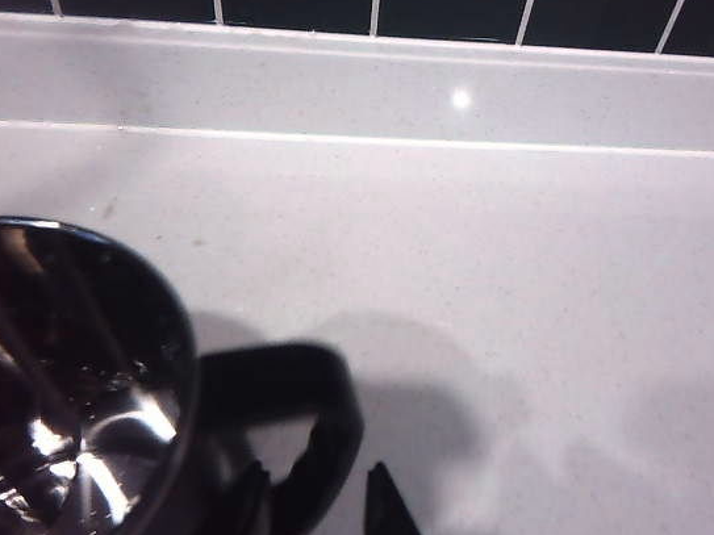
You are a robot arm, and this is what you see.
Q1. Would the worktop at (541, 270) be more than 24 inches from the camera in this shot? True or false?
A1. false

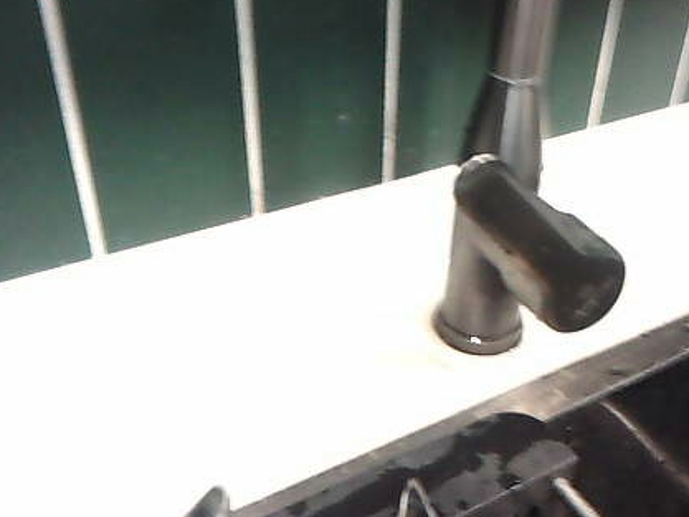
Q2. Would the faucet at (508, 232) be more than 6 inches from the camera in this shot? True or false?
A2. true

